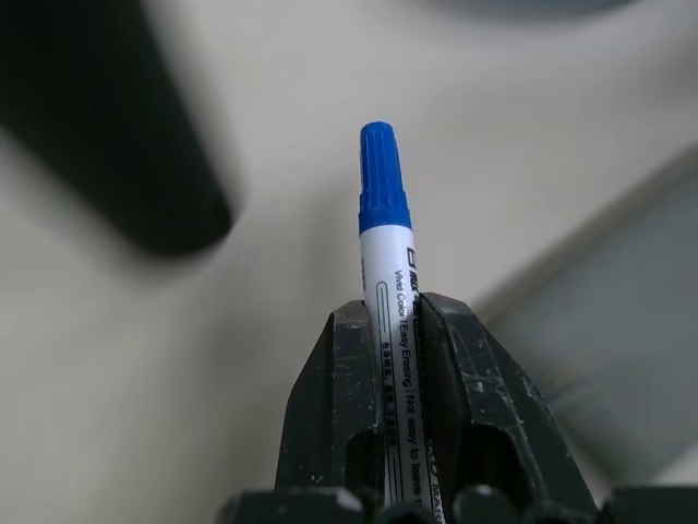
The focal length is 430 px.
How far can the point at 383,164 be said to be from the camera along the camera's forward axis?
11.3cm

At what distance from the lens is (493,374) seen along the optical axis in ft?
0.223

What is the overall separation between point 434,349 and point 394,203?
0.040 meters

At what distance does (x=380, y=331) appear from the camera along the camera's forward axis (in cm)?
9.1

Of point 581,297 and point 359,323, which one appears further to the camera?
point 581,297

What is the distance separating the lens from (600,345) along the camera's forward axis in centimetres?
13.6

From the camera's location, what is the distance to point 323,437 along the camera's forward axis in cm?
6.0

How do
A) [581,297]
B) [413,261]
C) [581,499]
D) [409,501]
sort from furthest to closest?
1. [581,297]
2. [413,261]
3. [409,501]
4. [581,499]

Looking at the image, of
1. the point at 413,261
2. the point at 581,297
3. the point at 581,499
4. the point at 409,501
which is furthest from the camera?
the point at 581,297

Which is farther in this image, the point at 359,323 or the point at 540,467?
the point at 359,323

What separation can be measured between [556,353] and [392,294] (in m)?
0.074

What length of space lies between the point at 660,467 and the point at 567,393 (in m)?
0.029

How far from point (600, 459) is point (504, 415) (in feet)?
0.277

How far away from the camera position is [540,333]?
0.140 meters

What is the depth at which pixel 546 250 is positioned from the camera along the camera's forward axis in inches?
6.16

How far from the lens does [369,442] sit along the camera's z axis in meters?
0.061

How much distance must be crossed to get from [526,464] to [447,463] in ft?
0.052

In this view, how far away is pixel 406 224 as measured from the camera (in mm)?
105

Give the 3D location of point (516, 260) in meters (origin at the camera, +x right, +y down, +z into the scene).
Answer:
(0.061, -0.001, 0.155)

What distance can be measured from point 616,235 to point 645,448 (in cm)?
7.4

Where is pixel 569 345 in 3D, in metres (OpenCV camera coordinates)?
(0.071, 0.026, 0.137)

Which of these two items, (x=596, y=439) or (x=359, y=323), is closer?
(x=359, y=323)

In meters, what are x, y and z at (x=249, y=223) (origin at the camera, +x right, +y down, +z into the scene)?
(-0.041, -0.017, 0.180)
